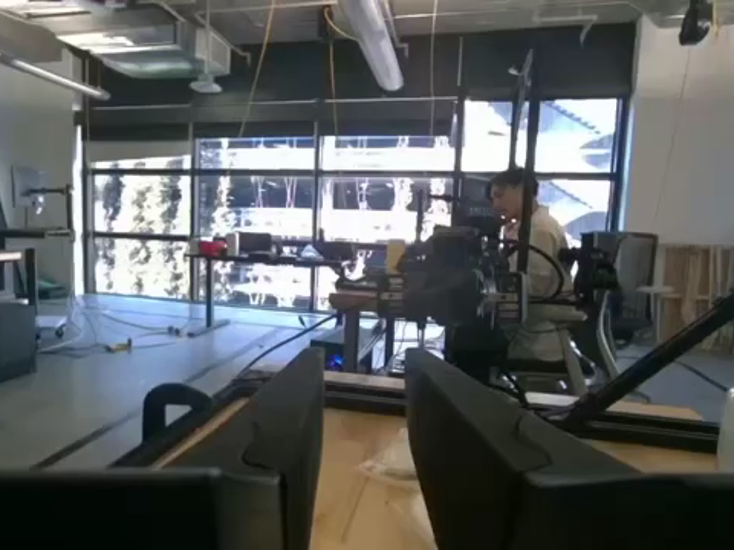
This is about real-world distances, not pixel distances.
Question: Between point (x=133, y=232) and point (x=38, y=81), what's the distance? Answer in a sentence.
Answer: The straight-line distance between point (x=133, y=232) and point (x=38, y=81) is 1.71m.

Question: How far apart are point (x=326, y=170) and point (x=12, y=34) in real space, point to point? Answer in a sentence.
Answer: The vector from point (x=326, y=170) to point (x=12, y=34) has a length of 3.07m.

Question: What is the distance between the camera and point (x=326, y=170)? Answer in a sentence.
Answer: Point (x=326, y=170) appears at a camera distance of 4.69m.

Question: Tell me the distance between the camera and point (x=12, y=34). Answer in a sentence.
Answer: The z-distance from the camera to point (x=12, y=34) is 4.18m.

